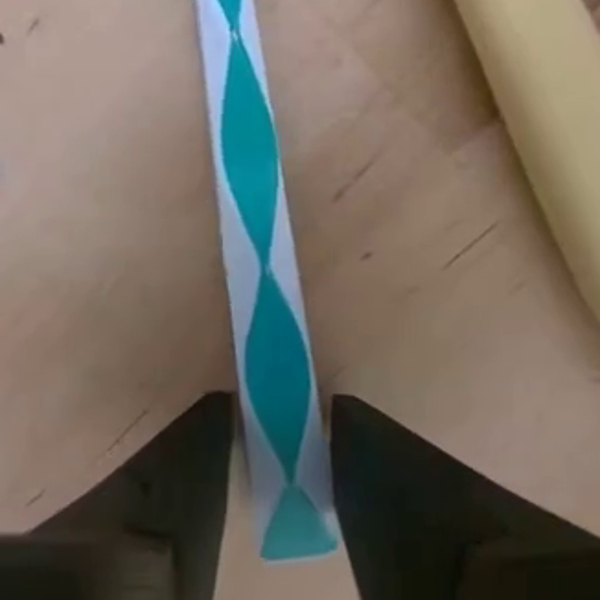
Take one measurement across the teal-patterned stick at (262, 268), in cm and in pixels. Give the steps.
Physical span ≈ 1.0 cm
Edges: (226, 273), (296, 264)
Apparent span = √((296 - 226)² + (273 - 264)²) = 71 px
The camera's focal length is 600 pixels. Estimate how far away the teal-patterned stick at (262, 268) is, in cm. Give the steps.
Distance from the camera = focal length × physical span / apparent span = 600 × 1.0 / 71 = 8.5 cm
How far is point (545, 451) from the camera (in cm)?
10.7
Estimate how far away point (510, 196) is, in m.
0.096
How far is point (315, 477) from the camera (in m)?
0.095
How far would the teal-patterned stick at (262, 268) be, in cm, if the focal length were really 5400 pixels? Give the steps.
Distance from the camera = focal length × physical span / apparent span = 5400 × 1.0 / 71 = 76.1 cm
